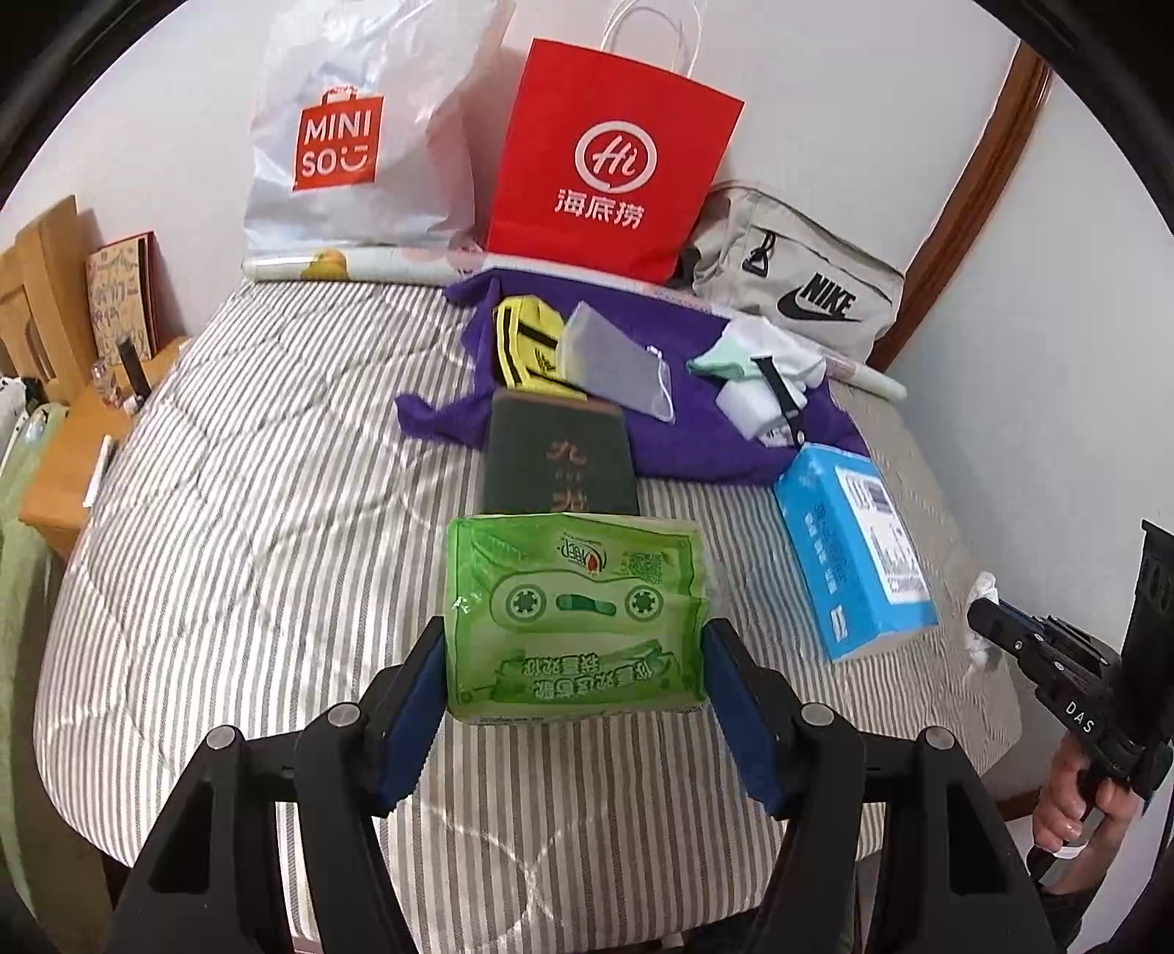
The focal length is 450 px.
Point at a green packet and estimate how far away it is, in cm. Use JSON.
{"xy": [569, 614], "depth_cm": 10.7}
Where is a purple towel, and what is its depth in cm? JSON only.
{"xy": [703, 448], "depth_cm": 30.8}
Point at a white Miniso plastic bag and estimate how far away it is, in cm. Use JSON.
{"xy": [360, 150], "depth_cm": 26.8}
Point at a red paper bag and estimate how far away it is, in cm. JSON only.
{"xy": [613, 144], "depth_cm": 34.5}
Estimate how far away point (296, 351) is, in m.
0.303
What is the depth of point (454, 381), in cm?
32.7
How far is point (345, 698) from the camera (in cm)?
18.4
